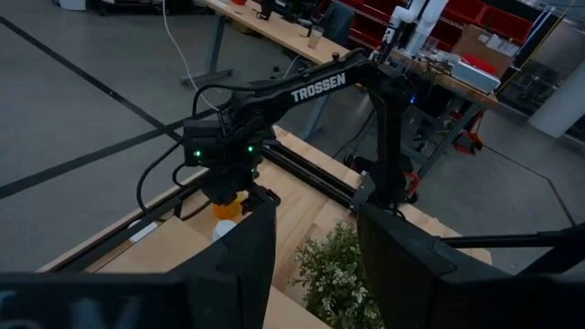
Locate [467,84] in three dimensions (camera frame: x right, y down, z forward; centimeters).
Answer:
(124.4, -59.4, 211.0)

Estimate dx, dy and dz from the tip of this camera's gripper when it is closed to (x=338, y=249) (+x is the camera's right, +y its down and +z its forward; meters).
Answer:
(0.053, 0.098, 0.313)

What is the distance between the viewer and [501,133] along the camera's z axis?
4764mm

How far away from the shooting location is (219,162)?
48.3 cm

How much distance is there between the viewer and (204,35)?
406.3cm

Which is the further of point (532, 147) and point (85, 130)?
point (532, 147)

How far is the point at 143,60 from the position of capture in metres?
2.927

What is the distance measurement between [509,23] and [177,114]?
459.9cm

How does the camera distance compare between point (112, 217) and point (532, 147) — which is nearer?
point (112, 217)

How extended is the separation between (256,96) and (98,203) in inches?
57.77

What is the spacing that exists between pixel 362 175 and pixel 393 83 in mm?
469

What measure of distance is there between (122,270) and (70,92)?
2.421m

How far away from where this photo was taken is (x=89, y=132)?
1892 mm

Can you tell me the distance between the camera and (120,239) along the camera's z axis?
1.580 ft

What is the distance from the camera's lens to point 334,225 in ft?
2.379

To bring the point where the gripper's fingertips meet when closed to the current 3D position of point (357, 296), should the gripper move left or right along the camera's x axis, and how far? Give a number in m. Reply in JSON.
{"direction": "right", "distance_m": 0.069}

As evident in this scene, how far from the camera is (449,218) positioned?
2.461 metres

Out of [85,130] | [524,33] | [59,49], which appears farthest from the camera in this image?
[524,33]

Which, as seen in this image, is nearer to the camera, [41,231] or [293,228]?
[293,228]

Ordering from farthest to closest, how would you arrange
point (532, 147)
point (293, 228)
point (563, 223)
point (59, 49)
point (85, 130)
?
point (532, 147) → point (563, 223) → point (59, 49) → point (85, 130) → point (293, 228)

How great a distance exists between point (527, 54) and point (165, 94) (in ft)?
17.494

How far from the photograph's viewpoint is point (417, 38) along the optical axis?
7.426 ft

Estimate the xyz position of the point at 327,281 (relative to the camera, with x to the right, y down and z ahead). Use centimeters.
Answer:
(4.4, 15.3, 39.4)

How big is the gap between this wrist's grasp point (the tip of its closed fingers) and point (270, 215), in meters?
0.025

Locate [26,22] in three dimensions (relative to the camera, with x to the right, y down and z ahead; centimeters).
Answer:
(-250.8, -135.7, 275.2)

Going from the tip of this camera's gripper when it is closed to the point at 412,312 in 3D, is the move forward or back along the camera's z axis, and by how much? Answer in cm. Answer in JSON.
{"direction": "back", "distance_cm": 4.0}

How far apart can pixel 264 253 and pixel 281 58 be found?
15.199 feet
